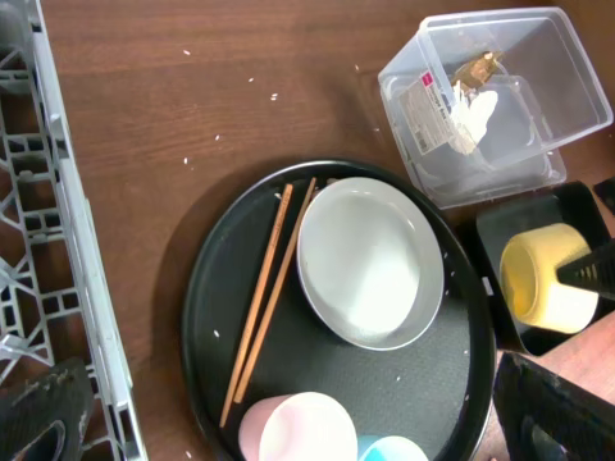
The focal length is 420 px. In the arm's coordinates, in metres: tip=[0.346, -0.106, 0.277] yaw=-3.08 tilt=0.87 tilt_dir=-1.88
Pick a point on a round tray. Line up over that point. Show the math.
Round tray: pixel (212, 296)
Where the gripper would land: (155, 375)
Error right in the image ≈ 0.041 m
Error up in the image ≈ 0.070 m
Image right, in the arm's axes = (cos(yaw), sin(yaw)) = (cos(-3.08), sin(-3.08)) = (-0.998, -0.062)
Image up, in the arm's axes = (-sin(yaw), cos(yaw)) = (0.062, -0.998)
Move = error right × image right + error up × image up = 0.041 × (-0.998, -0.062) + 0.070 × (0.062, -0.998) = (-0.037, -0.072) m
Target = tip + move = (0.346, -0.106) + (-0.037, -0.072) = (0.309, -0.178) m
Distance to move = √((-0.037)² + (-0.072)²) = 0.081 m
Lined up to begin with (within 0.02 m)? 0.081 ≥ 0.02, so no
